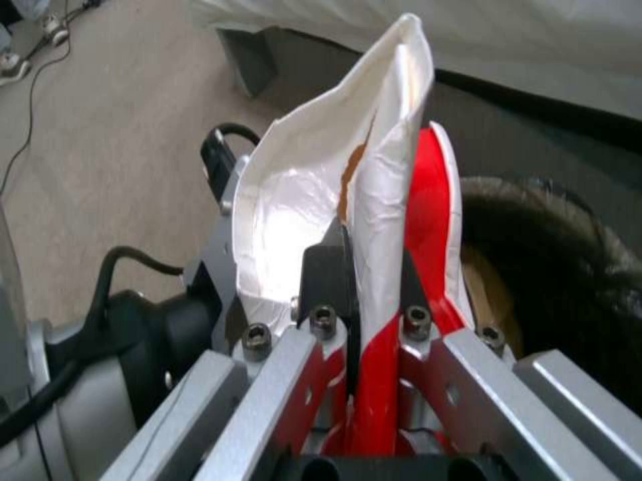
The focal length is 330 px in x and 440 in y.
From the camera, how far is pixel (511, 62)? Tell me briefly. The camera sees pixel (511, 62) at a depth of 34 cm.
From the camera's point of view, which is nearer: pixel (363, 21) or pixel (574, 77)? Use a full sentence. From the camera's viewpoint, the closer of pixel (363, 21) and pixel (574, 77) is pixel (574, 77).
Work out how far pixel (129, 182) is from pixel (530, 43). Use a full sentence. In the real scene, pixel (129, 182) and pixel (530, 43) are separated by 98 cm, point to point.
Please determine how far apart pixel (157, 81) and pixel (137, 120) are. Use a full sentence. Pixel (137, 120) lies at a distance from pixel (157, 81) of about 14 cm.
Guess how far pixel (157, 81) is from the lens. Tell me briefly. The distance from the camera to pixel (157, 81) is 111 cm.
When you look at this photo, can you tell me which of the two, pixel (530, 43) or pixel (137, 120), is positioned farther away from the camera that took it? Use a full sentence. Between pixel (137, 120) and pixel (530, 43), the one that lies farther from the camera is pixel (137, 120).
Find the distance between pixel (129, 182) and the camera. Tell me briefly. The z-distance from the camera to pixel (129, 182) is 93 cm.
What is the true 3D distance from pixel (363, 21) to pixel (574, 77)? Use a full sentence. A string stretched from pixel (363, 21) to pixel (574, 77) would measure 26 cm.
